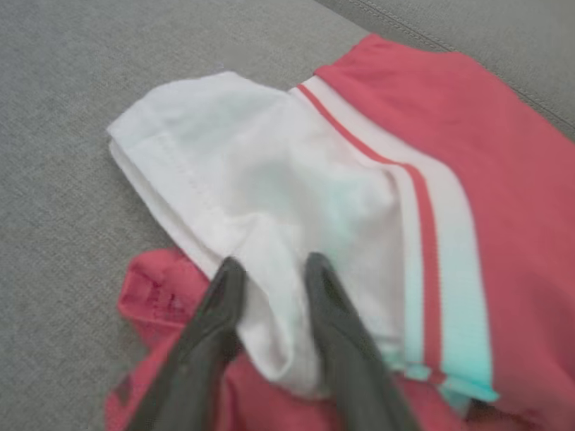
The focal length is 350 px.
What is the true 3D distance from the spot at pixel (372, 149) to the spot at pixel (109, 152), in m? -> 0.100 meters
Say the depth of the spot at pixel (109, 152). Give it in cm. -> 13.1 centimeters
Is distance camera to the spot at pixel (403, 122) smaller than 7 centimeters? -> No
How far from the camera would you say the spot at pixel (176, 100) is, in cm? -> 13.0 centimeters
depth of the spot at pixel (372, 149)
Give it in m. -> 0.132 meters
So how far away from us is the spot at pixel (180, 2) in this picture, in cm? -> 21.1 centimeters
